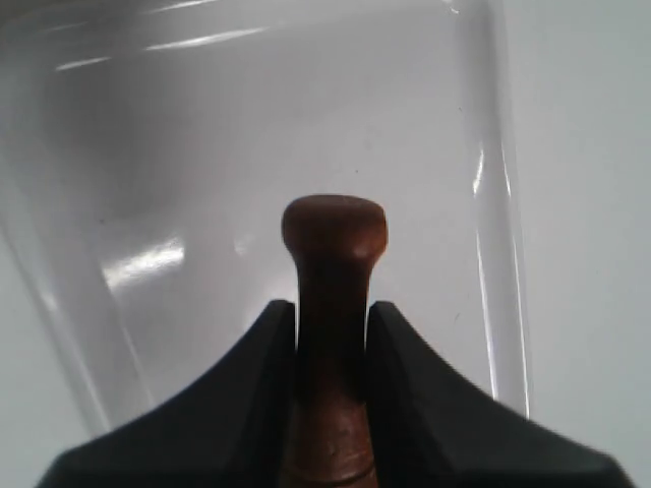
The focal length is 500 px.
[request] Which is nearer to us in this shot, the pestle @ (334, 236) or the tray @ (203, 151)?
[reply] pestle
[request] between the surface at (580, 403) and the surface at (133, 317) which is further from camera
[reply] surface at (580, 403)
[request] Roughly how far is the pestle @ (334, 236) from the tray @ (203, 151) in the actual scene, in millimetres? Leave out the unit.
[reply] 89
